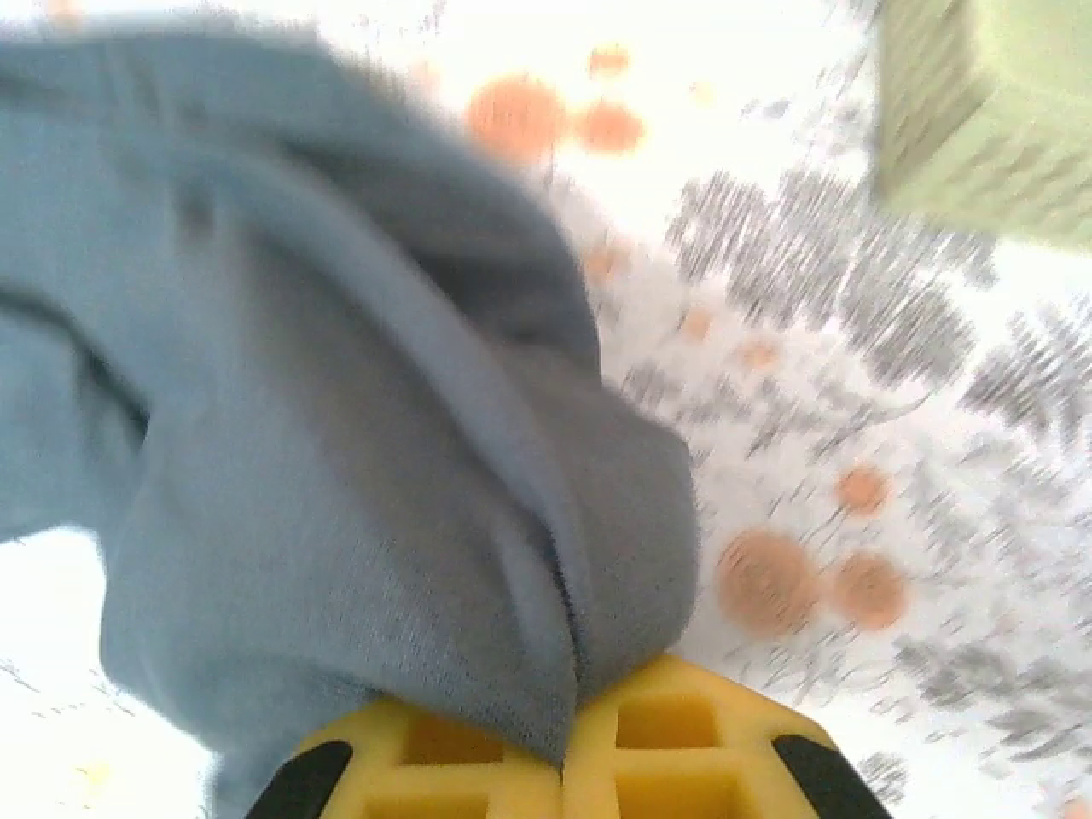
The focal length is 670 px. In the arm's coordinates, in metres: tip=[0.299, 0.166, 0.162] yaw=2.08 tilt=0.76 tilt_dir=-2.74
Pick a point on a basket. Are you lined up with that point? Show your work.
Basket: at (983, 77)
Where the gripper would land if lowered straight down: (512, 643)
Error right in the image ~ 0.155 m
Error up in the image ~ 0.178 m
Image right, in the arm's axes = (cos(yaw), sin(yaw)) = (cos(2.08), sin(2.08)) = (-0.487, 0.873)
Image up, in the arm's axes = (-sin(yaw), cos(yaw)) = (-0.873, -0.487)
Move = error right * image right + error up * image up = 0.155 * (-0.487, 0.873) + 0.178 * (-0.873, -0.487) = (-0.231, 0.049) m
New position = tip + move = (0.299, 0.166) + (-0.231, 0.049) = (0.068, 0.215) m
Distance to move = sqrt((-0.231)**2 + 0.049**2) = 0.236 m
Lined up (within 0.02 m)? 0.236 >= 0.02, so no
